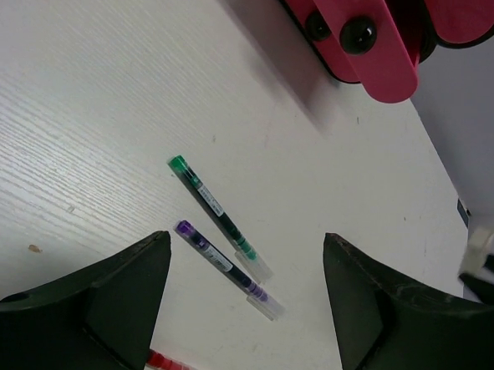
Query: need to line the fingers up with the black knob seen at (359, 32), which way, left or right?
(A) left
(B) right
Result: (B)
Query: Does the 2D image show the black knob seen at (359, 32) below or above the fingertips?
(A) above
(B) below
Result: (A)
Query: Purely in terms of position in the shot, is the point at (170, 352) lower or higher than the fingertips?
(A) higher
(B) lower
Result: (B)
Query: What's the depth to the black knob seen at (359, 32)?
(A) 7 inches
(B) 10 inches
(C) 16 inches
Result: (B)
